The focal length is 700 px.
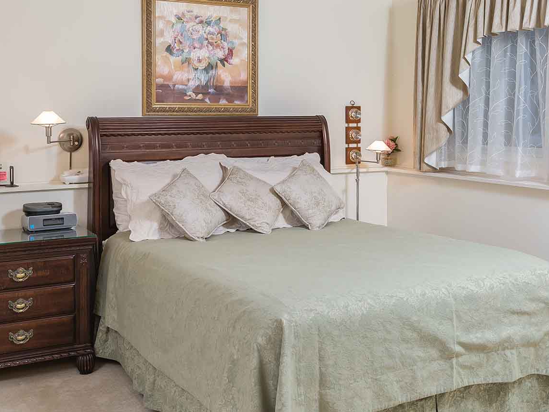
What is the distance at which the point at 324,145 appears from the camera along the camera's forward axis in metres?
4.70

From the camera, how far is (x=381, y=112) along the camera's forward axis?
5128mm

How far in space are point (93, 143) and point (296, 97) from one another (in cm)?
148

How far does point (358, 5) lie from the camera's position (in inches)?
195

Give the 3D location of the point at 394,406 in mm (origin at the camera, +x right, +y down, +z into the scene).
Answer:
(443, 741, 2564)

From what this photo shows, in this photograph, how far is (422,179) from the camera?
4.80m

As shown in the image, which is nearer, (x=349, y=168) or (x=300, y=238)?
(x=300, y=238)

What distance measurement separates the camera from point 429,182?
187 inches

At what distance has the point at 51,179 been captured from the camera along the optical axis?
409cm

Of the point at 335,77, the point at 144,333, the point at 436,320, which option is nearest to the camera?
the point at 436,320

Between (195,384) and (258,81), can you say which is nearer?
(195,384)

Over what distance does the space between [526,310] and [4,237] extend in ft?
8.30

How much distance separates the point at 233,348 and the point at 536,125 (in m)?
2.48

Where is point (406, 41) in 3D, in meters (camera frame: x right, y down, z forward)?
(0.95, -1.19, 5.00)

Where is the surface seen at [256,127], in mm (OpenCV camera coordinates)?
(-113, -506, 4505)

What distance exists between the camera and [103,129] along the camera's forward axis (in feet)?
13.2

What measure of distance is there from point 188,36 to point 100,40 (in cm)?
54

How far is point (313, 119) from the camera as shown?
470 centimetres

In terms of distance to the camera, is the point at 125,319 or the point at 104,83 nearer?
the point at 125,319

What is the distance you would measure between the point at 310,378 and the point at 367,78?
3152 millimetres

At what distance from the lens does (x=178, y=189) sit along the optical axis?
146 inches

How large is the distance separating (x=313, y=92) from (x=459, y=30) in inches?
42.0

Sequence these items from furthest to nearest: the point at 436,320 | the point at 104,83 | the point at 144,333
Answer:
the point at 104,83
the point at 144,333
the point at 436,320
